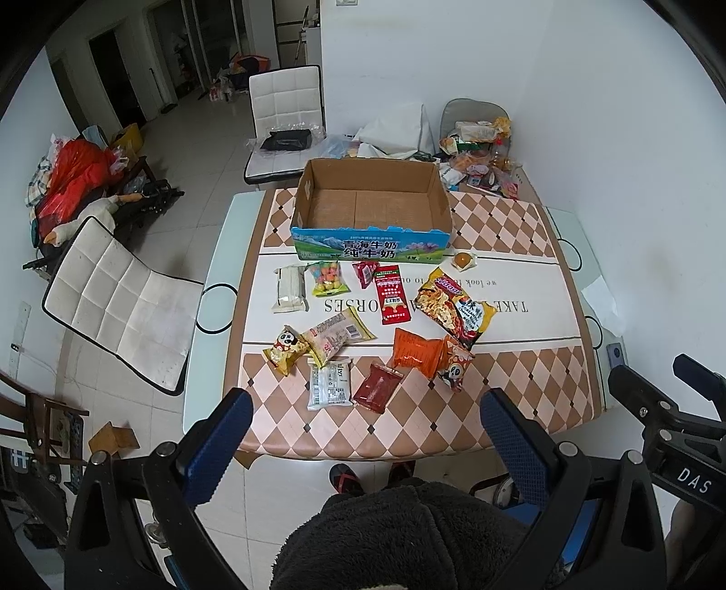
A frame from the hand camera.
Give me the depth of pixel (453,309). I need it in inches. around 23 in
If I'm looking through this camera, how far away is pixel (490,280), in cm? around 66 cm
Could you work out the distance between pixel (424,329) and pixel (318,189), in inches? around 18 in
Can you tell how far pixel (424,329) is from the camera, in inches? around 23 in
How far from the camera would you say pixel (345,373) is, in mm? around 535 mm
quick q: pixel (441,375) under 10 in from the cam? no
